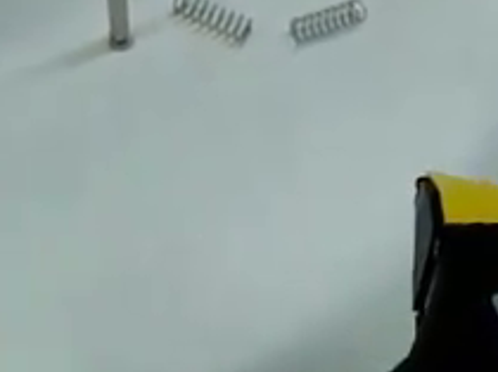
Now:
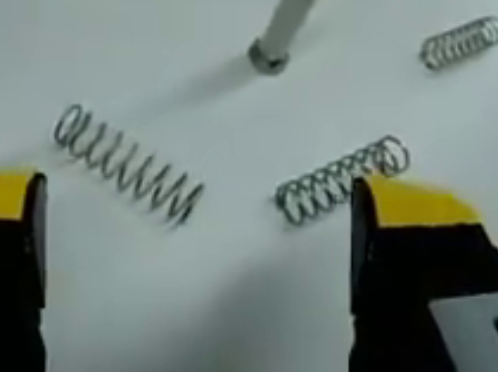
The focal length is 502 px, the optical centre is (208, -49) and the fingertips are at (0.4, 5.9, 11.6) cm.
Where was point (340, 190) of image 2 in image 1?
[325, 25]
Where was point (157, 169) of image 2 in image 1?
[226, 19]
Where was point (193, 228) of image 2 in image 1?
[243, 51]
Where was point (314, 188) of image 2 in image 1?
[311, 20]
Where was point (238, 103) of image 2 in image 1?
out of view
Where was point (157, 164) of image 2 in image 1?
[226, 17]
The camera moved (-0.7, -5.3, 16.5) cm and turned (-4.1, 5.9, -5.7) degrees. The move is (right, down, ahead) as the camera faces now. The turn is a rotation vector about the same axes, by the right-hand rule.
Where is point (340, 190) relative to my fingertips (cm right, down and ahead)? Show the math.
Same point in image 1: (325, 25)
Lens distortion: too large to triangulate
Depth: about 16.0 cm
Right of the camera: about 4.7 cm
Down from the camera: about 8.5 cm
From the fingertips = (right, down, depth) - fingertips = (4.7, 8.5, 16.0) - (0.4, 5.9, 11.6) = (4.3, 2.6, 4.4) cm
Between the fingers? no
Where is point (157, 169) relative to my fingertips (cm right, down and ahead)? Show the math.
Same point in image 1: (226, 19)
Lens distortion: too large to triangulate
Depth: about 15.7 cm
Right of the camera: about -1.7 cm
Down from the camera: about 7.3 cm
From the fingertips = (right, down, depth) - fingertips = (-1.7, 7.3, 15.7) - (0.4, 5.9, 11.6) = (-2.1, 1.4, 4.1) cm
Between the fingers? no
